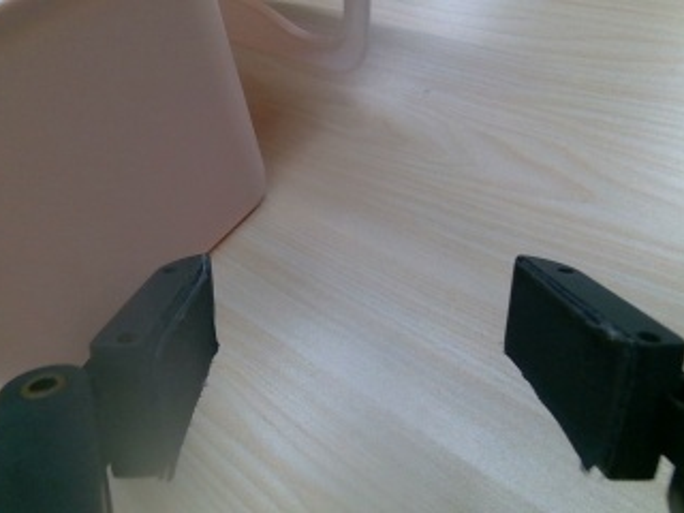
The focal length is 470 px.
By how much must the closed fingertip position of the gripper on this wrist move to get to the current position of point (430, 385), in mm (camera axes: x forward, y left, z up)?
(54, -28, -38)

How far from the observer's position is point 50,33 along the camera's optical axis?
122 mm

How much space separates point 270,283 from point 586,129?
6.69 inches

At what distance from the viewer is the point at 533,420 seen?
0.156m

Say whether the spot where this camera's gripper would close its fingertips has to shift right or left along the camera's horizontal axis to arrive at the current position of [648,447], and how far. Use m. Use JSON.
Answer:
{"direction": "right", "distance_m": 0.044}

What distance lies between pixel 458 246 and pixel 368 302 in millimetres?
46

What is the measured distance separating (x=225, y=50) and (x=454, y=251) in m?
0.122

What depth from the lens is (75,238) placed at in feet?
0.505

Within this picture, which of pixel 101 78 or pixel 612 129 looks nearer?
pixel 101 78

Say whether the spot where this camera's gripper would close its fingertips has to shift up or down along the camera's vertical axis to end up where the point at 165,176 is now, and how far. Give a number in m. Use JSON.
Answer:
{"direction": "up", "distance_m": 0.039}

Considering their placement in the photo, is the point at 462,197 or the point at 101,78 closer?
the point at 101,78

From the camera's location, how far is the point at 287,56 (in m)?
0.304

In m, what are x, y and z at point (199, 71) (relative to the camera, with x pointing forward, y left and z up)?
(0.166, 0.052, 0.067)

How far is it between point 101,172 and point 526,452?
0.548 ft

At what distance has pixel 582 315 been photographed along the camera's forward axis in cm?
7.9

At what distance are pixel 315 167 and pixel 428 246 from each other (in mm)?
77

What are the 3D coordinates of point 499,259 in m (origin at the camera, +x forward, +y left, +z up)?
(0.194, -0.064, -0.001)

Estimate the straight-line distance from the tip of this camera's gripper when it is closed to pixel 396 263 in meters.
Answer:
0.089

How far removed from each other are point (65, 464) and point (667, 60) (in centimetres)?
31.3

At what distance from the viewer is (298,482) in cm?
15.3

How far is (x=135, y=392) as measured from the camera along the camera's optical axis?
0.216ft

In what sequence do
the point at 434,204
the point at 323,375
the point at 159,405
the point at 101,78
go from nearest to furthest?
the point at 159,405 → the point at 101,78 → the point at 323,375 → the point at 434,204

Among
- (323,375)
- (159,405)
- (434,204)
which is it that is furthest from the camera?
(434,204)

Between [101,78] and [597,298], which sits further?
[101,78]

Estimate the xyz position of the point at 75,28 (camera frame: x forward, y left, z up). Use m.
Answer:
(0.126, 0.075, 0.064)

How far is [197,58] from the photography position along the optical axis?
16.3cm

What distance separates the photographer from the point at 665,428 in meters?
0.073
